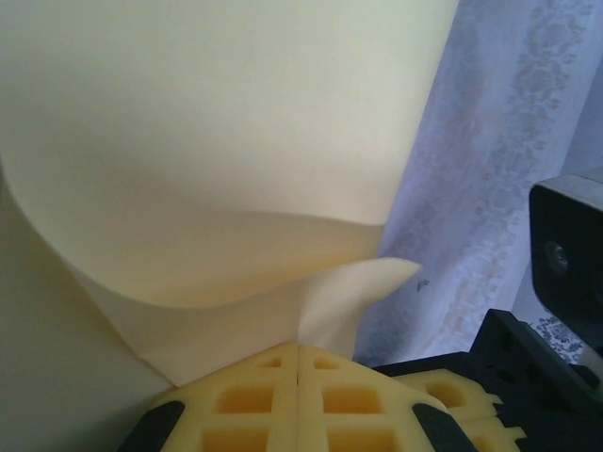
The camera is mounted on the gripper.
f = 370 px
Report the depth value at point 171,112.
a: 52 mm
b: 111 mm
a
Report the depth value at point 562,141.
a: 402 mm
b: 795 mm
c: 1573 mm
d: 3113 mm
a
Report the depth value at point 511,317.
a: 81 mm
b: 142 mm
b
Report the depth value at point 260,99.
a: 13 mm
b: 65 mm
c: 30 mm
b
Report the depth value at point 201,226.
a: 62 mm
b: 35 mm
a
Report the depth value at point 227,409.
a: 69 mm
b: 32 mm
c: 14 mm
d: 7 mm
a
